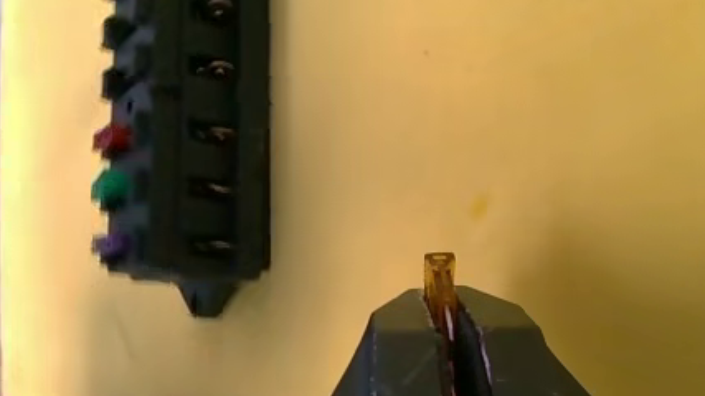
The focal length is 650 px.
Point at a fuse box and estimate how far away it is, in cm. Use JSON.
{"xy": [185, 114], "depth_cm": 16.2}
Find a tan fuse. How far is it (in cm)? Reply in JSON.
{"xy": [436, 271], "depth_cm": 10.0}
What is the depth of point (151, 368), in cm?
24.0
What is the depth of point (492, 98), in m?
0.111
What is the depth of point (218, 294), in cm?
18.1
